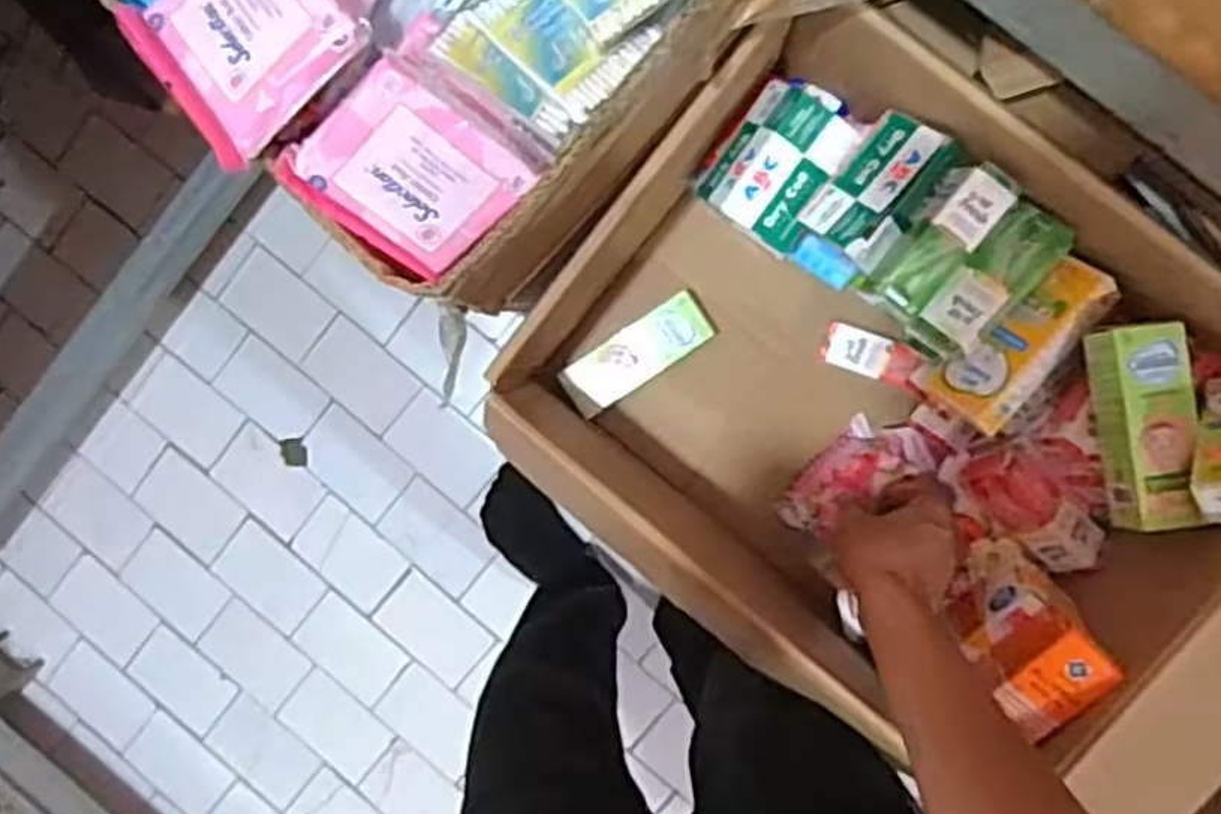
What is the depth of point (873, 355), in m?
0.72
